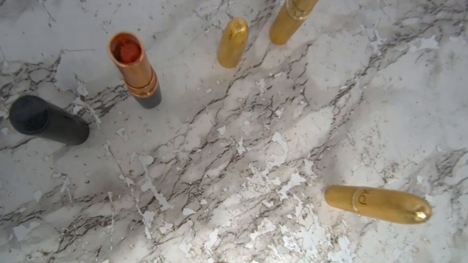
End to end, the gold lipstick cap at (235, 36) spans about 3.6 centimeters.
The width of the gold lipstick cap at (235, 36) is 1.8 centimeters.
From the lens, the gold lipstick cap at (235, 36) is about 14.2 centimeters away.
